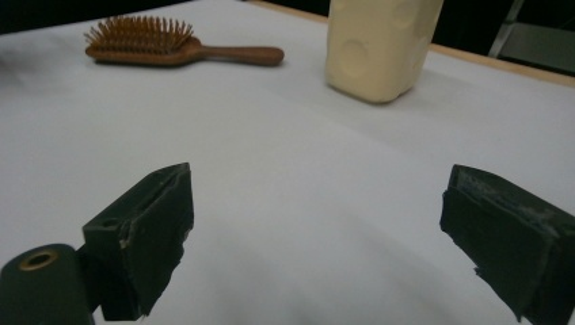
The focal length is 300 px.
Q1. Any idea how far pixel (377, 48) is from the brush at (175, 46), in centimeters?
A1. Around 23.6 cm.

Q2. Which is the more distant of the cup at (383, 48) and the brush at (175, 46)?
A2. The brush.

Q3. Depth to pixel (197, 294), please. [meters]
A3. Around 0.147 m.

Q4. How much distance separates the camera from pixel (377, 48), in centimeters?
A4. Around 25.0 cm.

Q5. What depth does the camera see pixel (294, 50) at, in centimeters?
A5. Around 40.0 cm.

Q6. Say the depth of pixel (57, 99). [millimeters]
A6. Around 294 mm.

